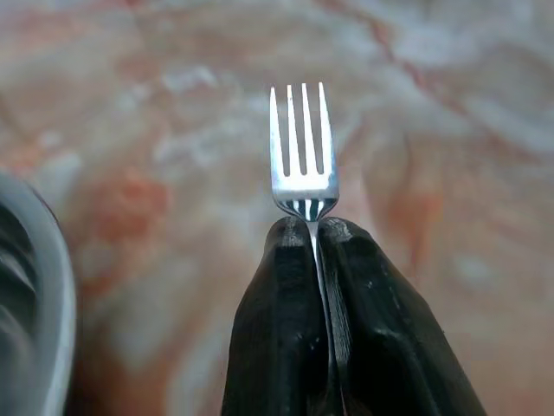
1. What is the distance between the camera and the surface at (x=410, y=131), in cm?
Around 17.2 centimeters
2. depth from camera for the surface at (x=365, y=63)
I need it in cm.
Around 21.4 centimeters
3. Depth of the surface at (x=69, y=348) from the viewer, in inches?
Around 3.0 inches
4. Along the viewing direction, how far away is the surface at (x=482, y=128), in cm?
Around 16.8 centimeters
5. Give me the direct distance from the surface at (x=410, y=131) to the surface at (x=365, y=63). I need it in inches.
Around 2.7 inches
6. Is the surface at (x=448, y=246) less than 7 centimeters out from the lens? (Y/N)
N
